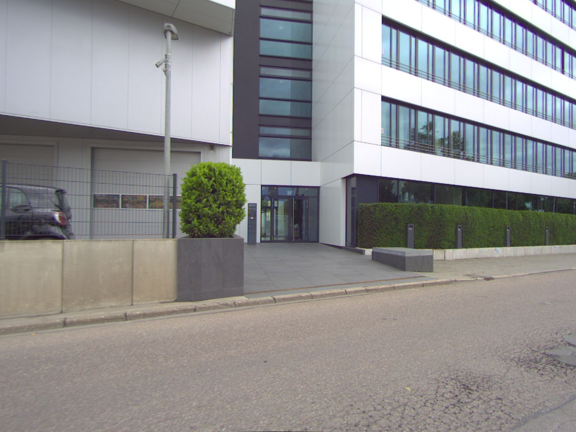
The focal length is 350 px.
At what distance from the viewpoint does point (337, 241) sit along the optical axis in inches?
662

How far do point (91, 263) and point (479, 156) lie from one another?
69.5 ft

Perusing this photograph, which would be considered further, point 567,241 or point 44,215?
point 567,241

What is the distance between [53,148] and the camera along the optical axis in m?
12.8

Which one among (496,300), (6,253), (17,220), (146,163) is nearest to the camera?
(6,253)

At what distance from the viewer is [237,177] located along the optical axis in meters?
7.08

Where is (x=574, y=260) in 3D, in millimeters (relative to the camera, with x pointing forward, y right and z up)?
(15496, 12354, -1838)

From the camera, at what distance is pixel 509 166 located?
22.8 m

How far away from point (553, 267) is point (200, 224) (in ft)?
41.9

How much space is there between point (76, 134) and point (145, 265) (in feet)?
31.4

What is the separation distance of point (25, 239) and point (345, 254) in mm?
10387

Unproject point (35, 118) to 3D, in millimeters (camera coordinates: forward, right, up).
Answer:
(12883, -9247, 3417)

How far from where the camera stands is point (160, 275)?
604 cm

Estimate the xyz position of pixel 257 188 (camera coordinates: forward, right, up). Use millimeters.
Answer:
(19569, -1711, 1471)

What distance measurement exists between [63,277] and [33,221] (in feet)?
4.22

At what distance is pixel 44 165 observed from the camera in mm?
12989

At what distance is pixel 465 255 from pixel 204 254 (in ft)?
43.8

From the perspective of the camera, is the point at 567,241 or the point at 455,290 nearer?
the point at 455,290

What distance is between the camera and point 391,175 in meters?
16.5

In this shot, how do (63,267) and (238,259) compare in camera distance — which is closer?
(63,267)

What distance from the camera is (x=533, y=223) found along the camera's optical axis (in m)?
19.2

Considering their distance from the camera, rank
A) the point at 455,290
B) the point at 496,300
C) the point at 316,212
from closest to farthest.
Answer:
the point at 496,300, the point at 455,290, the point at 316,212

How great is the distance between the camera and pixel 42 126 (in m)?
12.8
